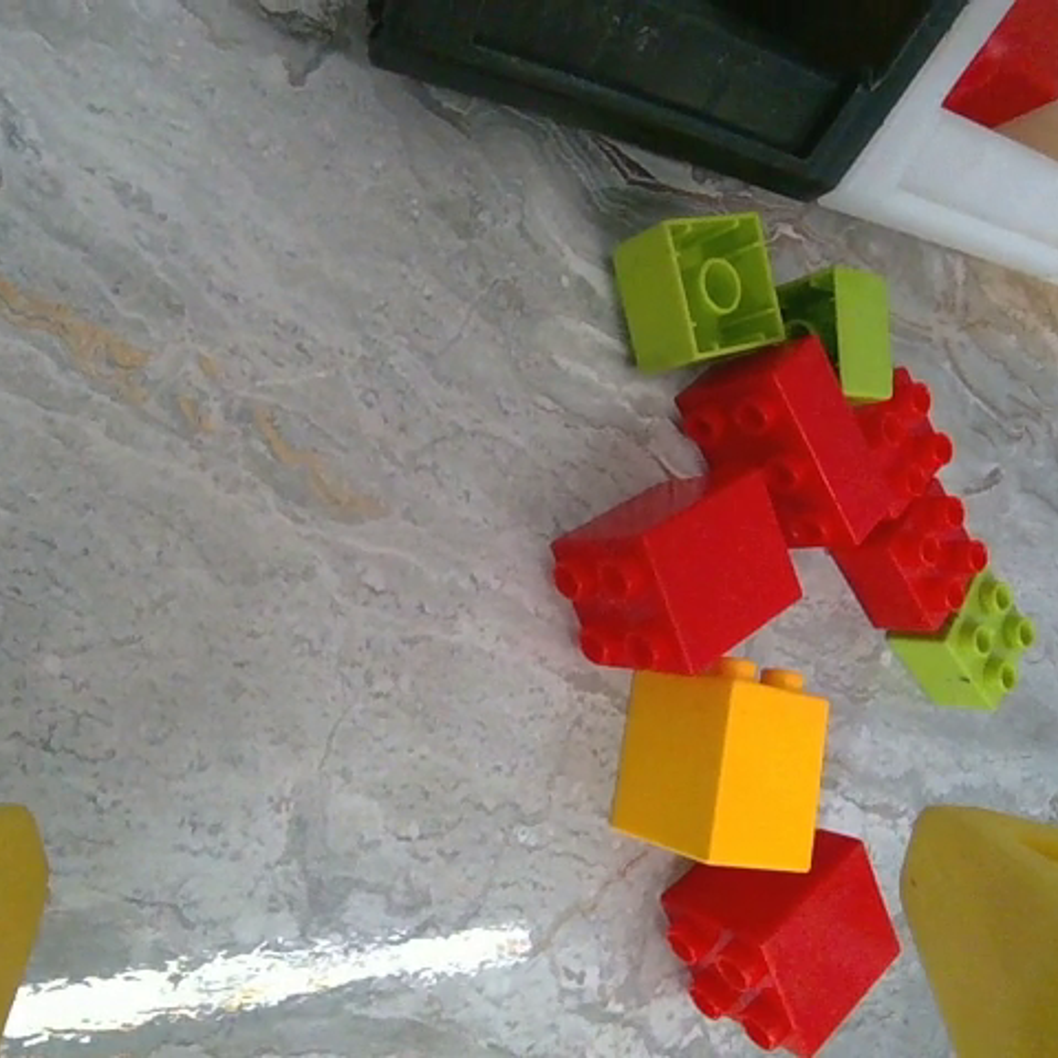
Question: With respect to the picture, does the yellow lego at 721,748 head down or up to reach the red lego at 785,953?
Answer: Down

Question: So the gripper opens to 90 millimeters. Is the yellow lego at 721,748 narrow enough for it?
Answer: Yes

